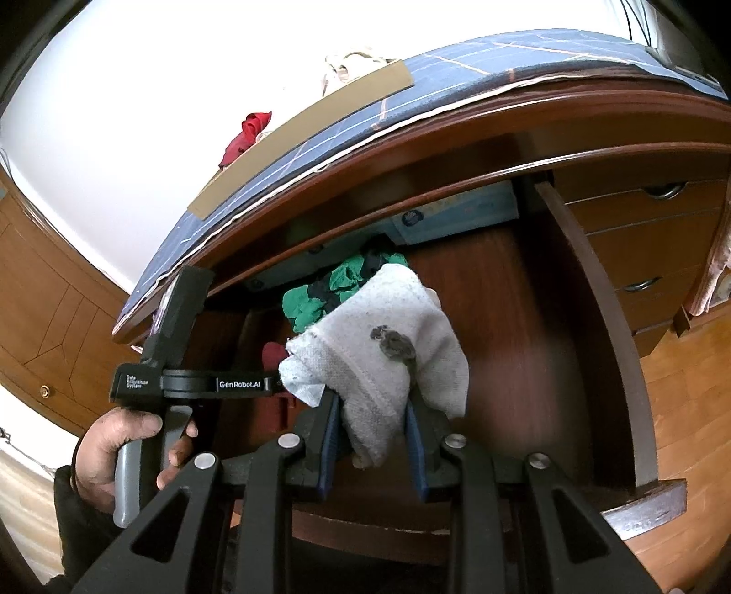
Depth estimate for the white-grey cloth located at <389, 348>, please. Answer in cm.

Looks like 10.5 cm.

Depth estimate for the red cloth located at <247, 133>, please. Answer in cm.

Looks like 30.0 cm.

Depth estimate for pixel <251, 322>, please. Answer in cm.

Looks like 39.1 cm.

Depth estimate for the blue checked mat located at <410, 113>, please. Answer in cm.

Looks like 13.5 cm.

